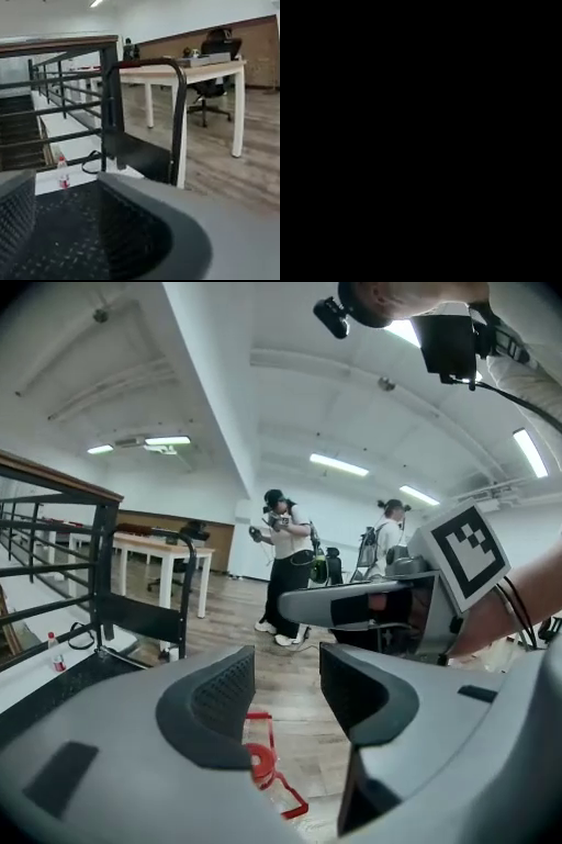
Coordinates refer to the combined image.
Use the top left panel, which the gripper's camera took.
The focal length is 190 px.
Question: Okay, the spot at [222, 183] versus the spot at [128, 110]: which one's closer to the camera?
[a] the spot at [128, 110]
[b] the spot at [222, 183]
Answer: b

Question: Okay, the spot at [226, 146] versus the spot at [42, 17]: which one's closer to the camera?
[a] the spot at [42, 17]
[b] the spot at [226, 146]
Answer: b

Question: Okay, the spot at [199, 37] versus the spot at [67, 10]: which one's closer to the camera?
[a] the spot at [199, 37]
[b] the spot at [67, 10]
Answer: a

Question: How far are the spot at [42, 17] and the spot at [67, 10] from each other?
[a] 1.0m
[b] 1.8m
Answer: a

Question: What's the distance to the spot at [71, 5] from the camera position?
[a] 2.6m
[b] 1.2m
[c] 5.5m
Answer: c

